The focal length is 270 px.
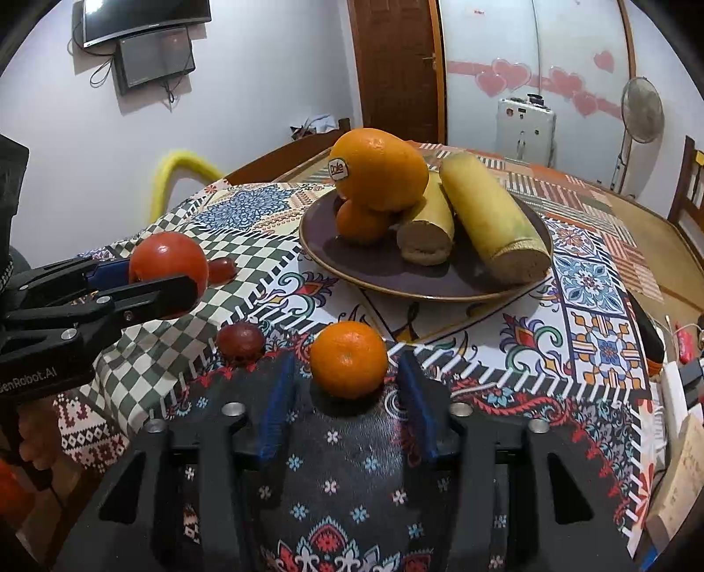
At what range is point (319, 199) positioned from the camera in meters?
0.231

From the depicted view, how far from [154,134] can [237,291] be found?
4.218ft

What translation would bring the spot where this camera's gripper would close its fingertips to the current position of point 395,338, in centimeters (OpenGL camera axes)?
(2.6, 1.3, -1.2)

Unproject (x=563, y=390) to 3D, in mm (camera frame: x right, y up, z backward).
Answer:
(114, -51, -101)

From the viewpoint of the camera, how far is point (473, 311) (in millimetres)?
149

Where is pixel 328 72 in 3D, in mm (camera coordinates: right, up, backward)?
(-133, 1974, -1850)

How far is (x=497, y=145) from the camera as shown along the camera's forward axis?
129.0 centimetres

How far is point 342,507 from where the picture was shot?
81mm

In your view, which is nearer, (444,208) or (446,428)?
(446,428)

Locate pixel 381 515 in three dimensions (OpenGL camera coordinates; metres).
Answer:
(0.014, -0.084, -0.077)

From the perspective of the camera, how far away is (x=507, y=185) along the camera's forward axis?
2.348 ft

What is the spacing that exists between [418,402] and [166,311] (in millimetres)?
114

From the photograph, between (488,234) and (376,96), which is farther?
(376,96)

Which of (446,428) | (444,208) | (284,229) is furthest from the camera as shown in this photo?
(284,229)

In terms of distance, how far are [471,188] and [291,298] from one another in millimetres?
134

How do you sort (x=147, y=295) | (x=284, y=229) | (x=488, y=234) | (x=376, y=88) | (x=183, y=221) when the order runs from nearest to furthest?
(x=147, y=295), (x=488, y=234), (x=284, y=229), (x=183, y=221), (x=376, y=88)

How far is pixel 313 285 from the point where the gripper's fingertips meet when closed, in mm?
71

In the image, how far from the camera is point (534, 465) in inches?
1.90

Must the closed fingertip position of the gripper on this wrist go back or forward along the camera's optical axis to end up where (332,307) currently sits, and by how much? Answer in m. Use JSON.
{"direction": "forward", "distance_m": 0.035}

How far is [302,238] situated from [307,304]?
0.045 metres

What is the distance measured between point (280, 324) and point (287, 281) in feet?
0.136

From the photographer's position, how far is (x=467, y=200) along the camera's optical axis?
0.145 metres

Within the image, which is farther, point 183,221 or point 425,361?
point 183,221

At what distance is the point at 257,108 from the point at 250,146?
0.892 ft

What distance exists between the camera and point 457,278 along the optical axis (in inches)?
6.08

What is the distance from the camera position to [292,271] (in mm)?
197

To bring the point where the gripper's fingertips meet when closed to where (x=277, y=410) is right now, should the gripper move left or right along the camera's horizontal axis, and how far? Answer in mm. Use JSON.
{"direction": "left", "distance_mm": 23}
